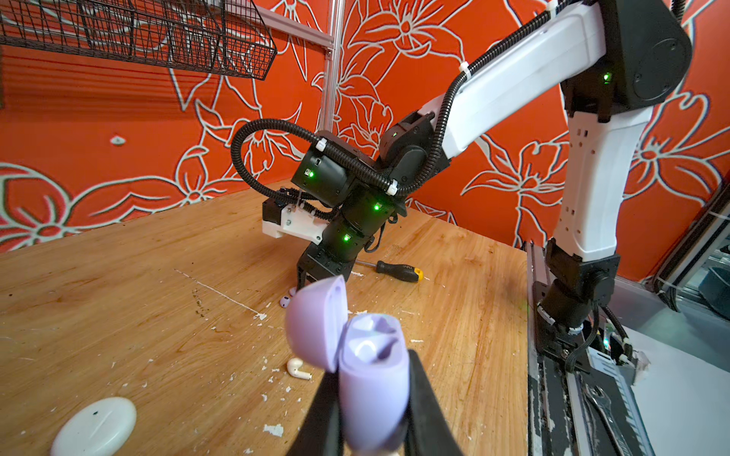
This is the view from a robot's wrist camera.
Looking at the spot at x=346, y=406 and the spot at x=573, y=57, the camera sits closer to the spot at x=346, y=406.
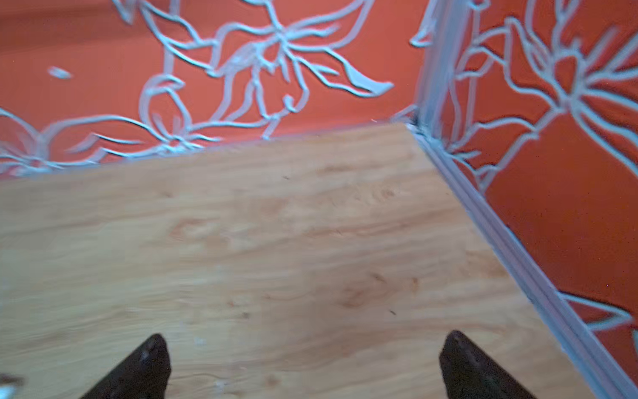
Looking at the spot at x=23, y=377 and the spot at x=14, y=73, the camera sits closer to the spot at x=23, y=377.
